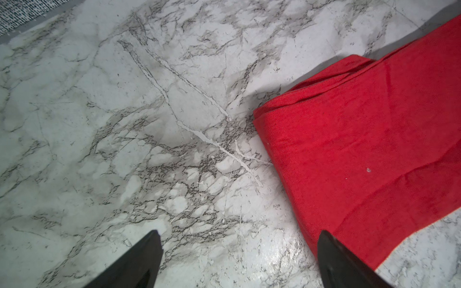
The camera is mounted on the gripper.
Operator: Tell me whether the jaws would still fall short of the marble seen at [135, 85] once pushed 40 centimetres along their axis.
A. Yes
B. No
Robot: B.
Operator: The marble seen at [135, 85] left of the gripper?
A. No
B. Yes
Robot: B.
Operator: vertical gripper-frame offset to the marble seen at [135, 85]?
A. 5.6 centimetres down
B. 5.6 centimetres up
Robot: B.
